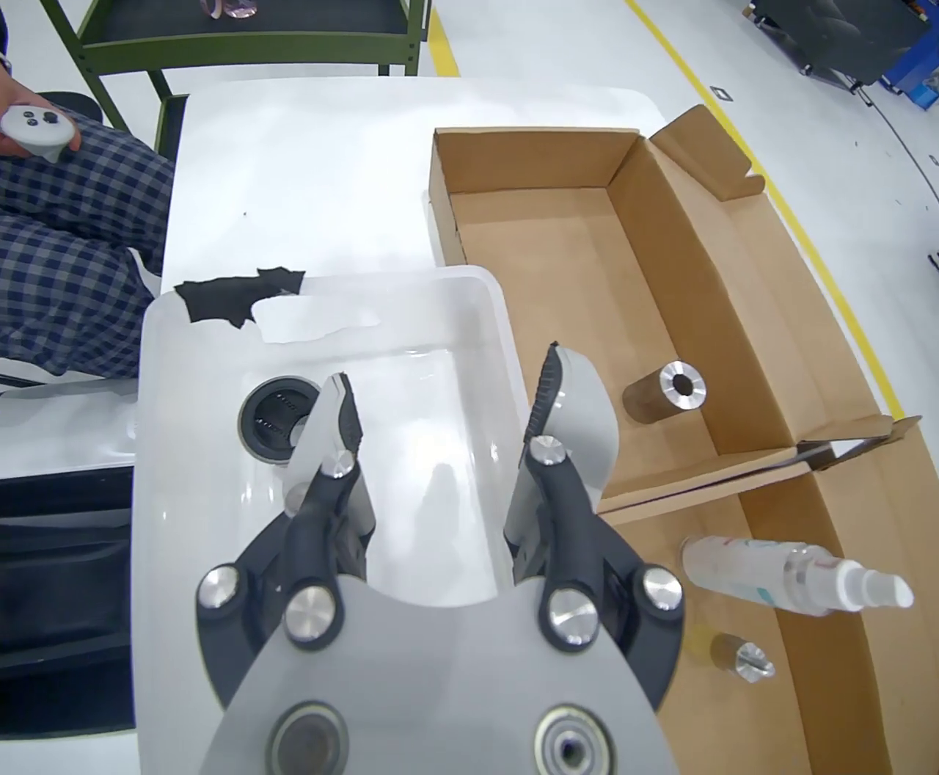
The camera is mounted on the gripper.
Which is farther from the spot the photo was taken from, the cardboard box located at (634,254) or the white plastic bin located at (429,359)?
The cardboard box is further away.
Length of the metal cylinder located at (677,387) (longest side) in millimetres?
I'd say 64 millimeters.
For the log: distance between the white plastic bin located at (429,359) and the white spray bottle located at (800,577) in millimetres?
Roughly 278 millimeters in a straight line.
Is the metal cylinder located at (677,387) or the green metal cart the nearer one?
The metal cylinder is closest.
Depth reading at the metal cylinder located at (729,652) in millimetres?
Roughly 213 millimeters from the viewpoint.
